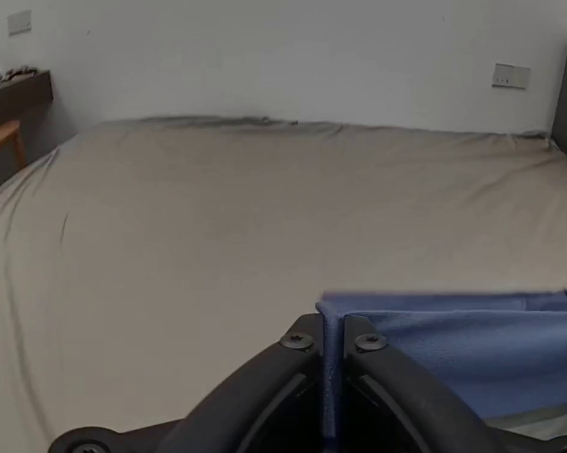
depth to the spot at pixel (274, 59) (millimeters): 1155
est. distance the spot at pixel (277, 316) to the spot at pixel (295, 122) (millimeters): 899
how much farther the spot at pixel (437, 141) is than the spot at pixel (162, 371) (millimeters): 683
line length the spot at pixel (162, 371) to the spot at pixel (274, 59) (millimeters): 1085
